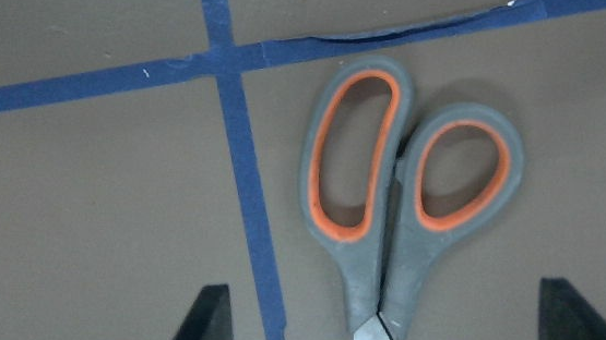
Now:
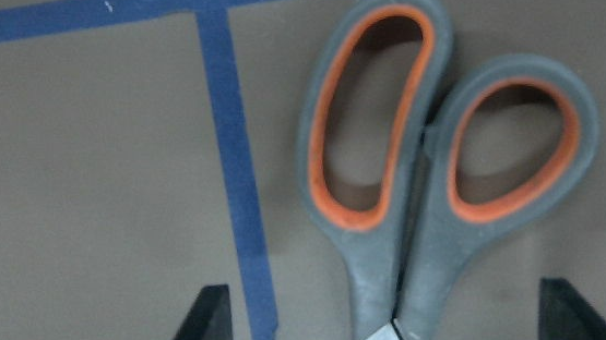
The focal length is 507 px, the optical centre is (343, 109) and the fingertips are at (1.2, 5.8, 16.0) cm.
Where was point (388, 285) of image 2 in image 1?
[374, 284]
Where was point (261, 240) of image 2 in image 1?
[271, 254]
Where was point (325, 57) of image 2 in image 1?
[319, 109]
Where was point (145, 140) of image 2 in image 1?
[176, 177]
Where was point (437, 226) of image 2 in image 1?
[409, 235]
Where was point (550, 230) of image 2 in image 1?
[495, 234]
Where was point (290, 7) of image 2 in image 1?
[290, 71]
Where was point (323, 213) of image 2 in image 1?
[321, 229]
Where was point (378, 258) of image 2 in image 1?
[364, 263]
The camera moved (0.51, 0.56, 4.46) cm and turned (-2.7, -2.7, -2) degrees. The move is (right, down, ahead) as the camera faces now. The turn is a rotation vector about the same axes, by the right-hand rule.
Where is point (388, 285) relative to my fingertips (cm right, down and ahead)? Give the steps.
In image 1: (374, 284)
Lens distortion: small
Corrected for the turn = (374, 284) rotated by (2.7, 2.7, 2) degrees = (392, 260)
Shift in y = 260 − 285 = -25 px
Pixels from centre = 260 − 109 = 151 px
Depth = (focal length × move down − pixels from centre × move ahead) / shift = (507 × 0.56 − 151 × 4.46) / (-25) = (283.92 − 673.46) / (-25) = -389.54 / (-25) = 15.6 cm
Right of the camera = (x − centre x) × depth / focal length = (388 − 343) × 15.6 / 507 = 1.4 cm
Down from the camera = (y − centre y) × depth / focal length = (285 − 109) × 15.6 / 507 = 5.4 cm
From the fingertips = (right, down, depth) − fingertips = (1.4, 5.4, 15.6) − (1.2, 5.8, 16.0) = (0.2, -0.4, -0.4) cm
Between the fingers? yes
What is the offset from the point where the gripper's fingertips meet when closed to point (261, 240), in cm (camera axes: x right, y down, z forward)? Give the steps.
In image 1: (271, 254)
Lens distortion: small
Corrected for the turn = (271, 254) rotated by (2.7, 2.7, 2) degrees = (291, 226)
Shift in x = 291 − 261 = 30 px
Pixels from centre = 291 − 343 = -52 px
Depth = (focal length × move right − pixels from centre × move ahead) / shift = (507 × 0.51 − (-52) × 4.46) / 30 = (258.57 − (-231.92)) / 30 = 490.49 / 30 = 16.3 cm
Right of the camera = (x − centre x) × depth / focal length = (261 − 343) × 16.3 / 507 = -2.6 cm
Down from the camera = (y − centre y) × depth / focal length = (240 − 109) × 16.3 / 507 = 4.2 cm
From the fingertips = (right, down, depth) − fingertips = (-2.6, 4.2, 16.3) − (1.2, 5.8, 16.0) = (-3.8, -1.6, 0.3) cm
Between the fingers? maybe
